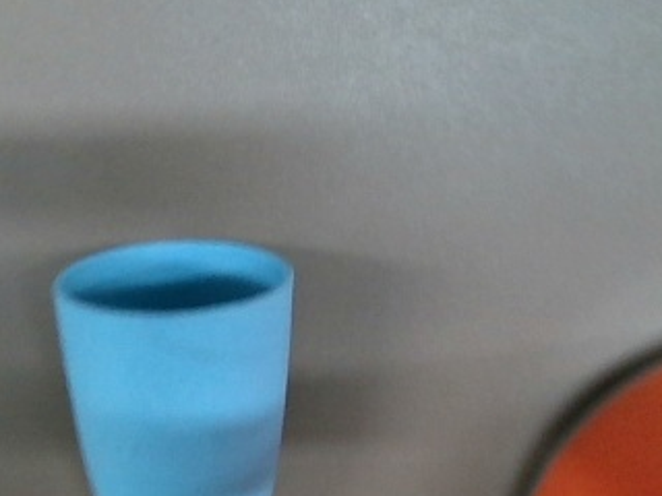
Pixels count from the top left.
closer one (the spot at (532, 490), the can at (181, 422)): the can at (181, 422)
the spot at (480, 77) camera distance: 28 centimeters
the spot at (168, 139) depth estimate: 27 centimeters
